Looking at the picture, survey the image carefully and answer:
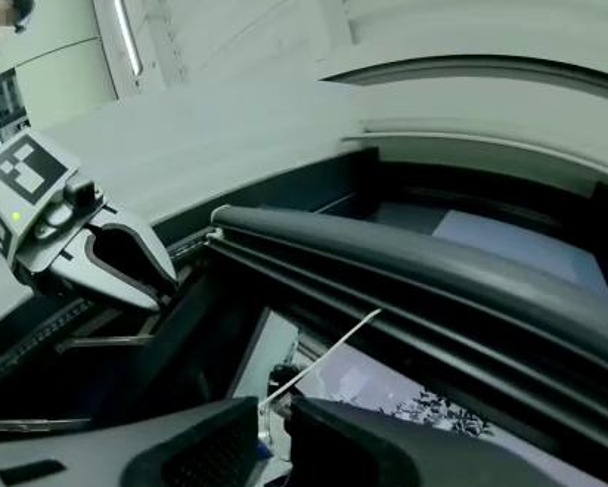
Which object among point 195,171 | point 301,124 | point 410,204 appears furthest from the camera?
point 410,204

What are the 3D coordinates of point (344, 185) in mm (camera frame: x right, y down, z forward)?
(134, -192, 748)

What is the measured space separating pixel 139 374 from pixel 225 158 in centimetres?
48.1

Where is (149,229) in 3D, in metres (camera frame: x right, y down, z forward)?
(-0.155, -0.020, 0.197)

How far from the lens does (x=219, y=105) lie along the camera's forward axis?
0.427m

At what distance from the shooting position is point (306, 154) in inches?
25.24

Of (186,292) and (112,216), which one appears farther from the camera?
(186,292)

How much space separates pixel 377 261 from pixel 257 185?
1.250 ft

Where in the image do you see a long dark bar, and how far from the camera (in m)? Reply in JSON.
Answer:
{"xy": [461, 287], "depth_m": 0.155}

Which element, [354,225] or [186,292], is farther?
[186,292]

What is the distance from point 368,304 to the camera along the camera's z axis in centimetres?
18.8

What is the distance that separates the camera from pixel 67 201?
0.428ft

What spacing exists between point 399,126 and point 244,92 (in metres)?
0.543

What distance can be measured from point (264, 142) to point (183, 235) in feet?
0.989

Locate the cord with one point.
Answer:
[326, 353]

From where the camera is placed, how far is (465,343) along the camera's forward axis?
0.441 ft

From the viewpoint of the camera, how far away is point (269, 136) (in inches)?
21.11

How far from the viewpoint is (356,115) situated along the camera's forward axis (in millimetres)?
783

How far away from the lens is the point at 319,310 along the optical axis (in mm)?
217
